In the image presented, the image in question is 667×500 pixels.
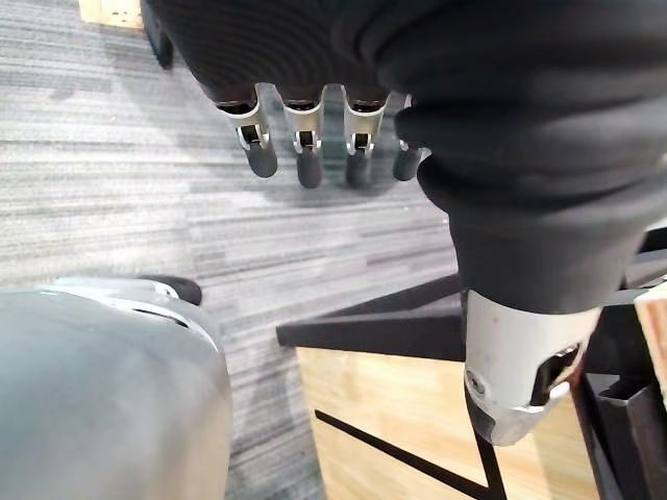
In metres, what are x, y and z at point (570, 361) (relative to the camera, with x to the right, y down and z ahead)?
(0.058, 0.026, 0.079)

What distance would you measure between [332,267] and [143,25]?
587mm

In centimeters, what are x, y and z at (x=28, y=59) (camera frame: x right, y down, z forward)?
(-50.5, -32.2, 48.8)

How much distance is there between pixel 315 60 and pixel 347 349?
351 millimetres

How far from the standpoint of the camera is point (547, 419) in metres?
0.181

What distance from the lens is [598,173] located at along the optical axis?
0.047m

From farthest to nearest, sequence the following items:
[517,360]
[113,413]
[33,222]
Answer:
[33,222]
[113,413]
[517,360]

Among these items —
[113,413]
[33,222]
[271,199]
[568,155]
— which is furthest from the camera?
[271,199]

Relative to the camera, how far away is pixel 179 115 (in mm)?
583

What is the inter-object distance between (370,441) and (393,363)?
13.5cm

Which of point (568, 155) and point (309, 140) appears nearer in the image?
point (568, 155)

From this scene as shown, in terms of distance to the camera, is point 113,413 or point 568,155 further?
point 113,413

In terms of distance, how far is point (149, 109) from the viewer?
56.0 centimetres

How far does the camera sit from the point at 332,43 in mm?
72

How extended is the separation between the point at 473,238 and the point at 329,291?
60.6cm

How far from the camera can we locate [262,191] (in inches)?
25.03

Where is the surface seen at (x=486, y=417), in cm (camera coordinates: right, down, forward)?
(4.7, 5.2, 10.3)

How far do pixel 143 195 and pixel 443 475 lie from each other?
1.907ft

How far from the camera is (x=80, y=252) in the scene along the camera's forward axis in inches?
18.72

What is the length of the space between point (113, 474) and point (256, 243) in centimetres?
52.2

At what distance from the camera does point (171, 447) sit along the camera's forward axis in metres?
0.133

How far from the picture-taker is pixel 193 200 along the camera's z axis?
0.566m
